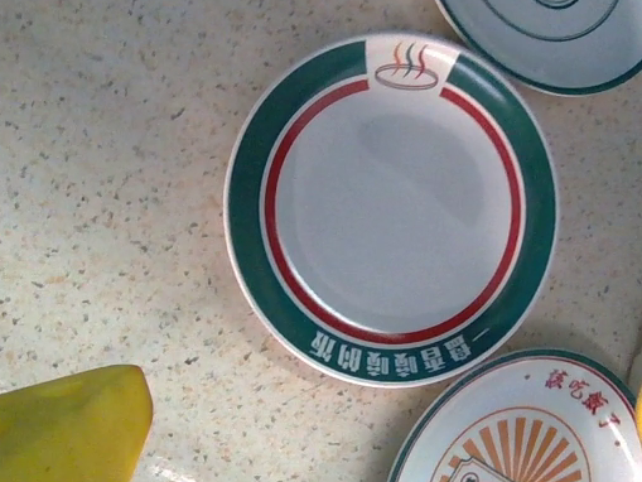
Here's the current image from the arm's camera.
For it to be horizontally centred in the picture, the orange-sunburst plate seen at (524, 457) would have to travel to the left.
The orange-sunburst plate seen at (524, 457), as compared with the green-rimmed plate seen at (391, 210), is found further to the right in the image.
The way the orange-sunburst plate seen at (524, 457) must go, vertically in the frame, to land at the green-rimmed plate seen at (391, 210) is up.
